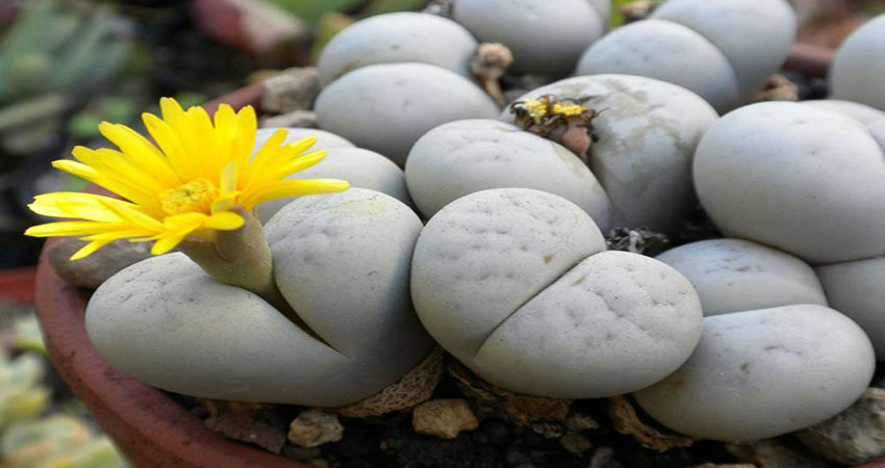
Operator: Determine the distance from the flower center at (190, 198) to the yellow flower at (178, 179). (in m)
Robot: 0.004 m
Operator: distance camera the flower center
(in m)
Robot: 0.133 m
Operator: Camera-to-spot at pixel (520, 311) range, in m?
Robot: 0.134 m
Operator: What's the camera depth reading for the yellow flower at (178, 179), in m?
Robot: 0.136 m
